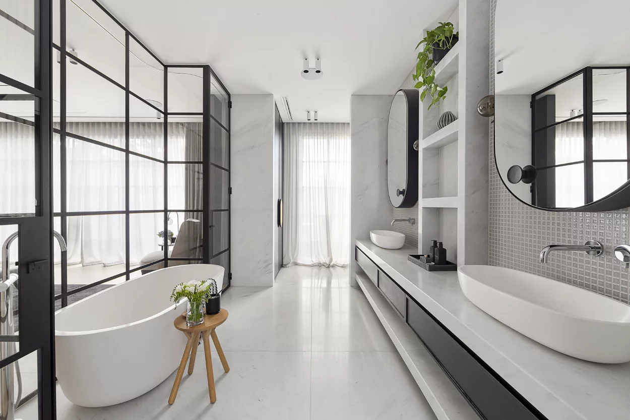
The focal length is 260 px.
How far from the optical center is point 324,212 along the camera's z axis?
4660 mm

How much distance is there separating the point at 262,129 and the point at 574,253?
3.28 m

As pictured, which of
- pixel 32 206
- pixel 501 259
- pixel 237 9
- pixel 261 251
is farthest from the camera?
pixel 261 251

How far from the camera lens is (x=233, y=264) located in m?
3.57

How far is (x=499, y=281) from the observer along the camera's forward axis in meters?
1.21

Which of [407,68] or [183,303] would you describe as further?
[407,68]

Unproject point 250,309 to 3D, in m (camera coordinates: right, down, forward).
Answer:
(-0.67, 1.04, 2.77)

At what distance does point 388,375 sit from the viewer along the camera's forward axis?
5.58 ft

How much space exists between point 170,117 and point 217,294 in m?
2.03

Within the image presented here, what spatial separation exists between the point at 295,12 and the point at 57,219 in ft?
6.98

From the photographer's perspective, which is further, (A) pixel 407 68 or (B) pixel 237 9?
(A) pixel 407 68

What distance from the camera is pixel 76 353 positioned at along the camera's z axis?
1.25 metres

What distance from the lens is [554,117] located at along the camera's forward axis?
3.40 ft

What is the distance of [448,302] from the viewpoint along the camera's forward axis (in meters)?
1.14

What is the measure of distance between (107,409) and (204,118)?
2515 mm

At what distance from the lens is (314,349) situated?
2.02m

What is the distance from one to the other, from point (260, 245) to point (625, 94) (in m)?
3.34

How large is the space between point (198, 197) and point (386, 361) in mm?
2361

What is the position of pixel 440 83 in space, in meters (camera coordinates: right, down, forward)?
(0.98, -0.98, 2.06)

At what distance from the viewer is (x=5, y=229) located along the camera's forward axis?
0.96m

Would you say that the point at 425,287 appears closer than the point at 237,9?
Yes

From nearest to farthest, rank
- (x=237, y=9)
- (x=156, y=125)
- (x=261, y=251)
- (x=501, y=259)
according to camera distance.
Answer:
(x=501, y=259) → (x=237, y=9) → (x=156, y=125) → (x=261, y=251)

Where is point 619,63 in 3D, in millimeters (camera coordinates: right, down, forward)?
(939, -452, 816)
